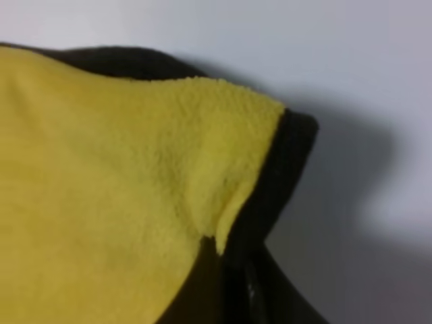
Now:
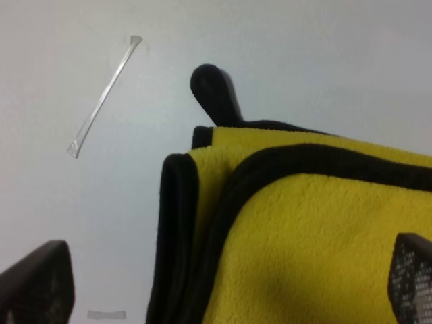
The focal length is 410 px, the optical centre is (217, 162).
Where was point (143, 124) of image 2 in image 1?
out of view
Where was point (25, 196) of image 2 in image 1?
out of view
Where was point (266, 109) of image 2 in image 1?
out of view
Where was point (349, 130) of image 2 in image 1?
out of view
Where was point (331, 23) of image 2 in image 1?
out of view
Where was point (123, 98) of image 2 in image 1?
out of view
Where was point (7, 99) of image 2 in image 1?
out of view
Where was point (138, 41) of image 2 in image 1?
out of view
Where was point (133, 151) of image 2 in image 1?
out of view
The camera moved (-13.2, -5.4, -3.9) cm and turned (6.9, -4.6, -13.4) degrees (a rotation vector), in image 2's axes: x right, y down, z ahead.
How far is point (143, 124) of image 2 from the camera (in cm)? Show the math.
Same point in image 1: out of view, so can't triangulate
Depth ≈ 23.9 cm
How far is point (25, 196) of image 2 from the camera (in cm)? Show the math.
Same point in image 1: out of view, so can't triangulate
Depth ≈ 25.9 cm
